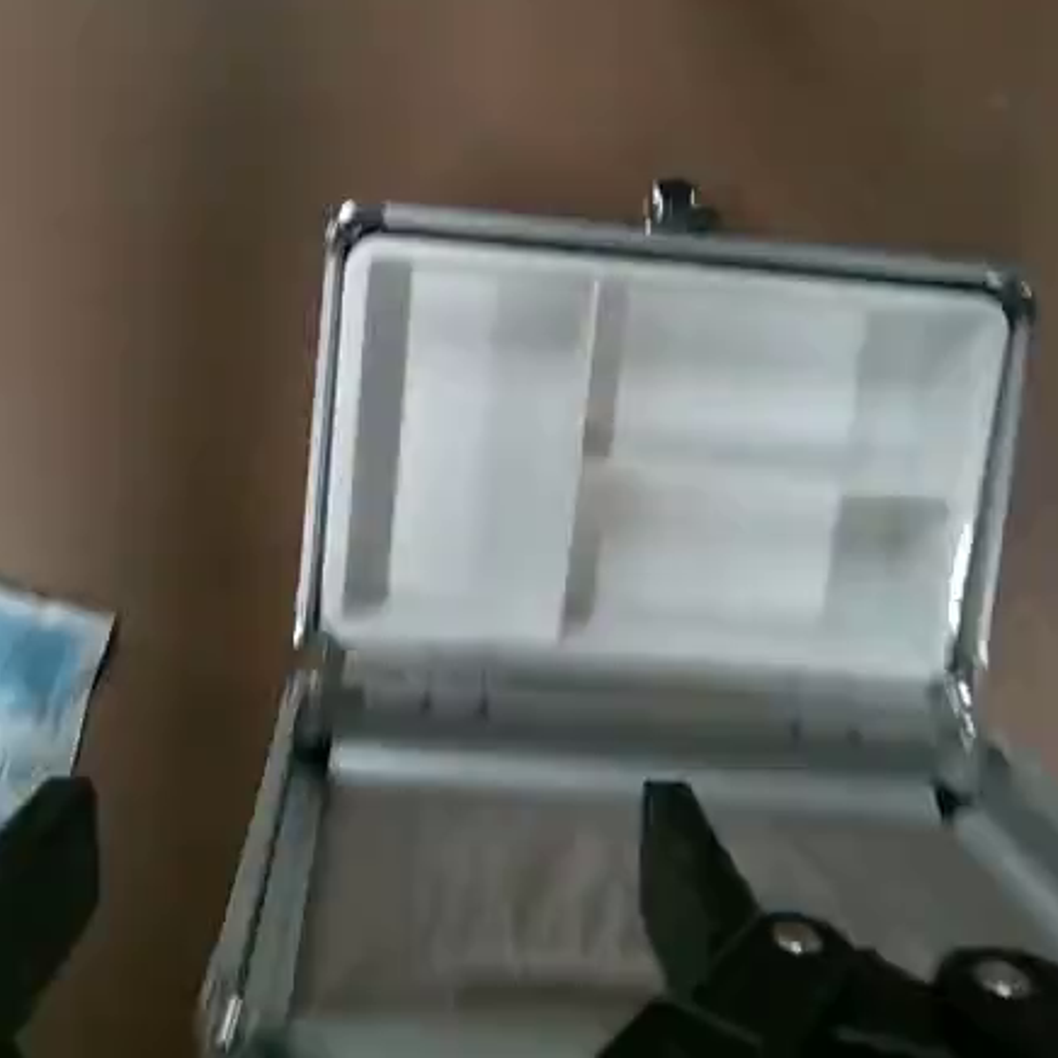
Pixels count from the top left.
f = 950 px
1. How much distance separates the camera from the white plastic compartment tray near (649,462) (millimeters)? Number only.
348
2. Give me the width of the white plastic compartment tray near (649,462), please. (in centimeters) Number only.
14.4
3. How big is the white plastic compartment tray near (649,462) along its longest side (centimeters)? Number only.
23.6
